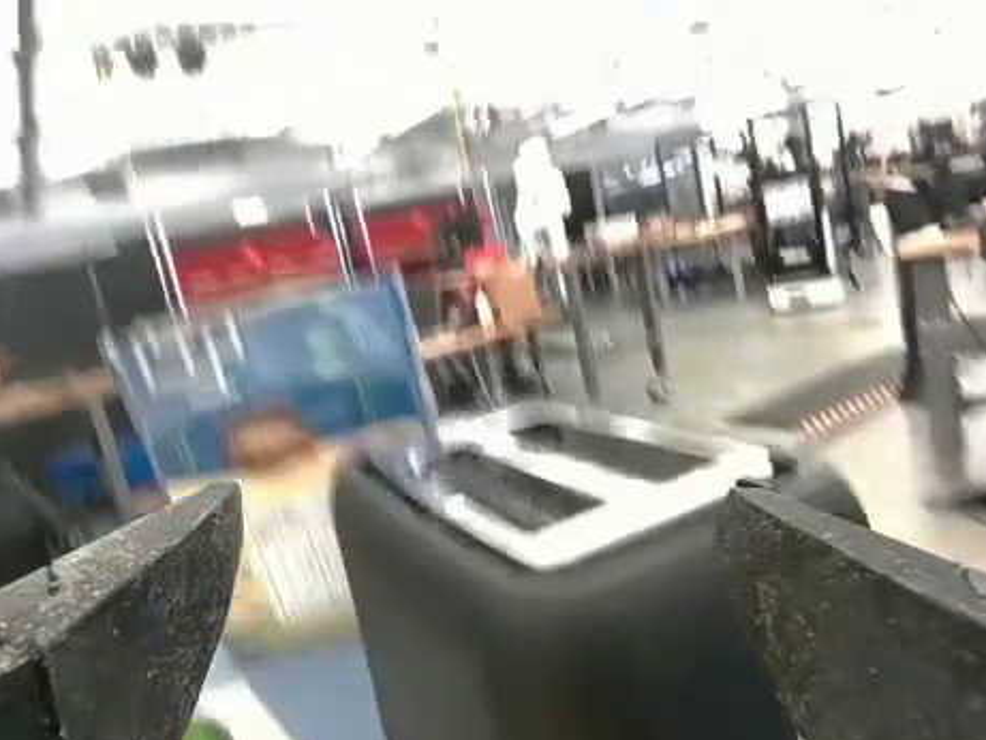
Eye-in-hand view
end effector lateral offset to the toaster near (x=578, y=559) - 34 mm right
